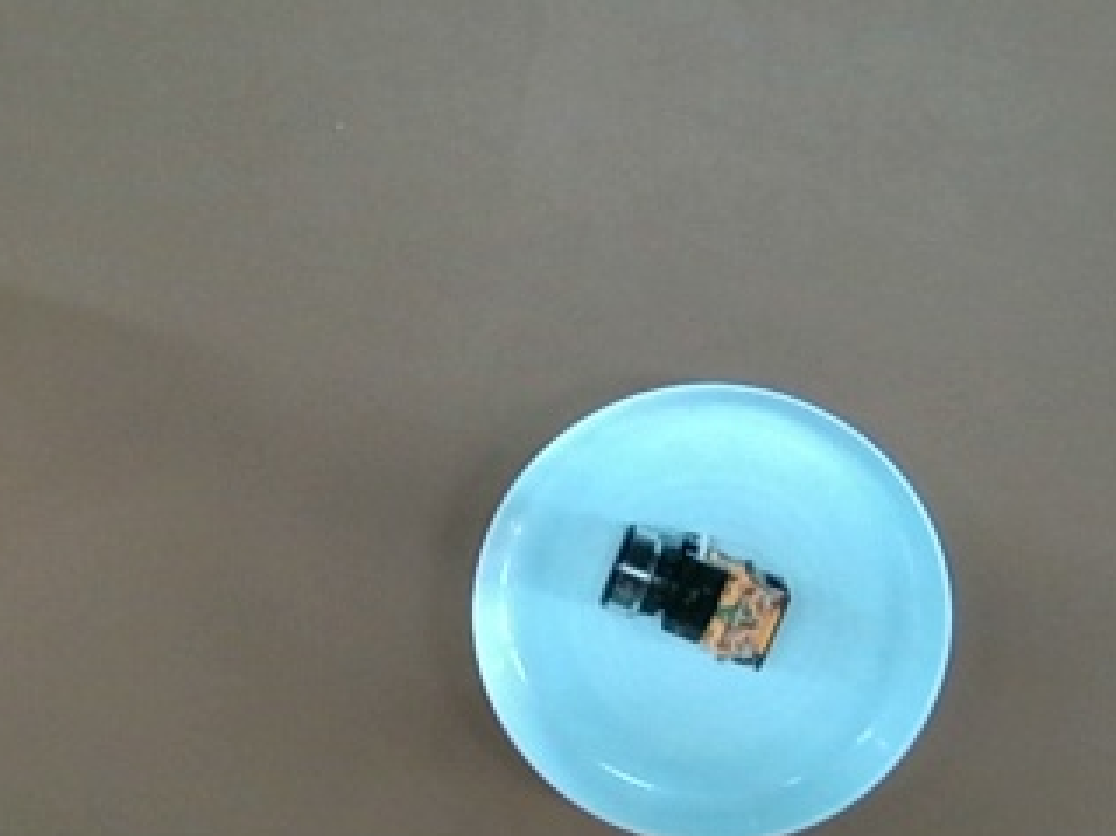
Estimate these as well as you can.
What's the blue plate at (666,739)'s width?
Approx. 18.3 cm.

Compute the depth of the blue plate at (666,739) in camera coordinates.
Approx. 55.2 cm.

